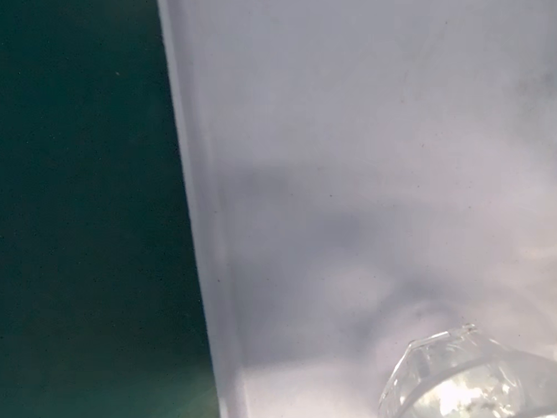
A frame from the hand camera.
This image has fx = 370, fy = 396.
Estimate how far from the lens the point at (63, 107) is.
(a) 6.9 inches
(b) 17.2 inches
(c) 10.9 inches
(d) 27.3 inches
a

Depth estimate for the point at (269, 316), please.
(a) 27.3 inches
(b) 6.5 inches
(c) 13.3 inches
b

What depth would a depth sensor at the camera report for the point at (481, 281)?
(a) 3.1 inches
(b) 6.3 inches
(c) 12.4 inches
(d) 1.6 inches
b

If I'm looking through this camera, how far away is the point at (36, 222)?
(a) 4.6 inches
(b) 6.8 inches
b

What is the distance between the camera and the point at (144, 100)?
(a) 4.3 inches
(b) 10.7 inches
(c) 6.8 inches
c

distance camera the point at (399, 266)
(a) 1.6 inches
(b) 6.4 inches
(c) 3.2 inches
b

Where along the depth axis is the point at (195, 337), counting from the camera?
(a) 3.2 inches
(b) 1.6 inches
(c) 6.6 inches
c

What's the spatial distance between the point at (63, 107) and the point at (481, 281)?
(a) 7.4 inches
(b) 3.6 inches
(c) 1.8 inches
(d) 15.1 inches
a

